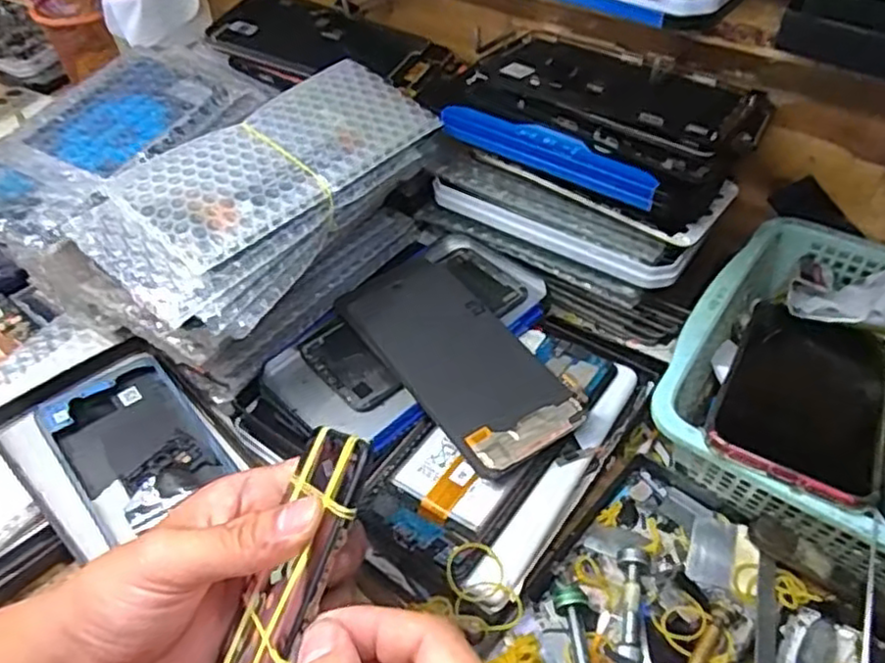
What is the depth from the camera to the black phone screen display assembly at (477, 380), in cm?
39.5
